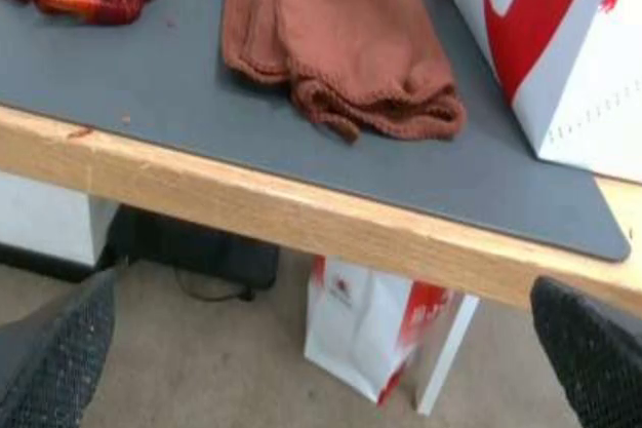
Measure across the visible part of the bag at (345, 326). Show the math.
Real span ≈ 24.6 cm
Edge pixels: (307, 316), (416, 347)
Apparent span = sqrt((416 - 307)^2 + (347 - 316)^2) = 113 px
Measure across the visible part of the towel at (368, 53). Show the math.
Real span ≈ 14.6 cm
Edge pixels: (224, 13), (453, 78)
Apparent span = sqrt((453 - 224)^2 + (78 - 13)^2) = 238 px
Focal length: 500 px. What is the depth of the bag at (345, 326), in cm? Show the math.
Depth = focal length * real span / apparent span = 500 * 24.6 / 113 = 108.8 cm
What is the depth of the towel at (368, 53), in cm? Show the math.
Depth = focal length * real span / apparent span = 500 * 14.6 / 238 = 30.7 cm
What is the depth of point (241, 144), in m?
0.250
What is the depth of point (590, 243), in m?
0.242
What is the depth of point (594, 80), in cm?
26.4
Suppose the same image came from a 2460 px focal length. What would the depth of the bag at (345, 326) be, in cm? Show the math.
Depth = focal length * real span / apparent span = 2460 * 24.6 / 113 = 535.5 cm
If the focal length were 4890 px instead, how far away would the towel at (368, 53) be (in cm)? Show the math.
Depth = focal length * real span / apparent span = 4890 * 14.6 / 238 = 300.0 cm
